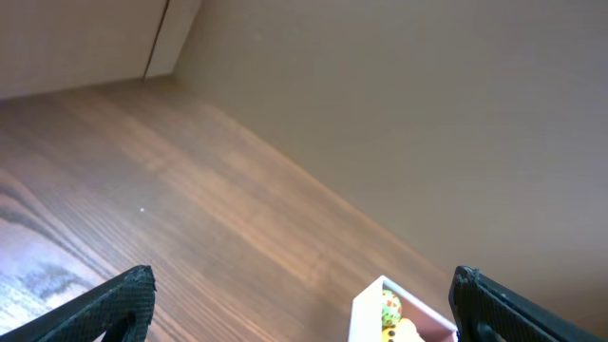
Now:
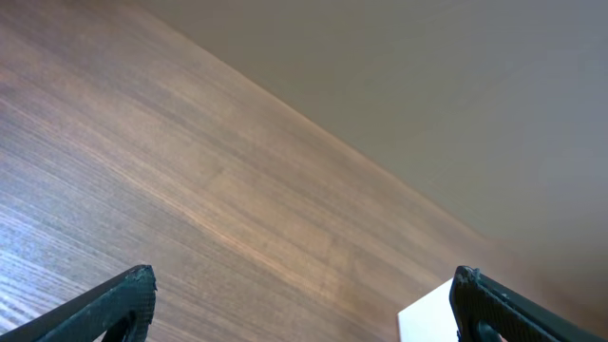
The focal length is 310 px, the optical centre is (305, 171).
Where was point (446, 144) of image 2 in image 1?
[406, 198]
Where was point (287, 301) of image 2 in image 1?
[289, 282]
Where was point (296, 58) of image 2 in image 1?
[306, 138]
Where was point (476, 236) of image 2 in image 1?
[432, 265]
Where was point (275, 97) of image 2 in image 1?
[291, 161]
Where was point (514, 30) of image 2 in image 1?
[441, 130]
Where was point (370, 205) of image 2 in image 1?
[349, 237]
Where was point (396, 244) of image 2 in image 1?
[362, 263]
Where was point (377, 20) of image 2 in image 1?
[357, 119]
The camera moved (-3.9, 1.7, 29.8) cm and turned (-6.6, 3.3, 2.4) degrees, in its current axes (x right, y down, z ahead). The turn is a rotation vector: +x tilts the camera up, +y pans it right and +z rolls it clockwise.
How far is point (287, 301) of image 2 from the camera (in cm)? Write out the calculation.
Match in image 1: (289, 282)
Lens distortion: small
Without the rotation = (289, 282) rotated by (6.6, -3.3, -2.4) degrees = (276, 244)
Disparity in y = 244 - 301 = -57 px
Pixels from centre = 244 - 171 = 73 px
Depth = (focal length * move down - pixels from centre * move ahead) / disparity = (310 * 1.7 - 73 * 29.8) / (-57) = (527 - 2175.4) / (-57) = -1648.4 / (-57) = 28.9 cm
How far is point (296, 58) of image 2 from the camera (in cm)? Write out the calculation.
Match in image 1: (306, 138)
Lens distortion: small
Without the rotation = (306, 138) rotated by (6.6, -3.3, -2.4) degrees = (286, 102)
Disparity in y = 102 - 58 = 44 px
Pixels from centre = 102 - 171 = -69 px
Depth = (focal length * move down - pixels from centre * move ahead) / disparity = (310 * 1.7 - (-69) * 29.8) / 44 = (527 - (-2056.2)) / 44 = 2583.2 / 44 = 58.7 cm
